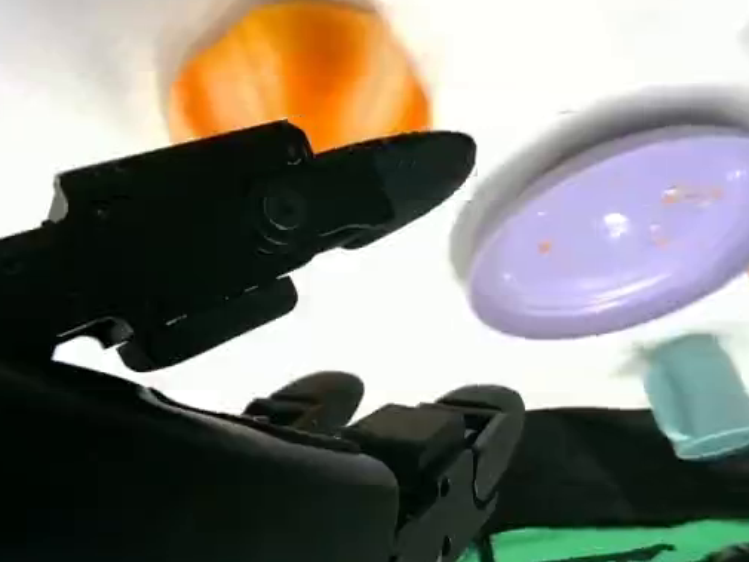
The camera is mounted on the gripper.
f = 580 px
**Question:** To push the lilac plate seen at (645, 223) off the farther of the photo's left and right edges, which side of it do I poke, right or left?
**Answer:** right

**Question:** If someone looks at this photo as it is, which side, right or left, should they search for the lilac plate seen at (645, 223)?
**Answer:** right

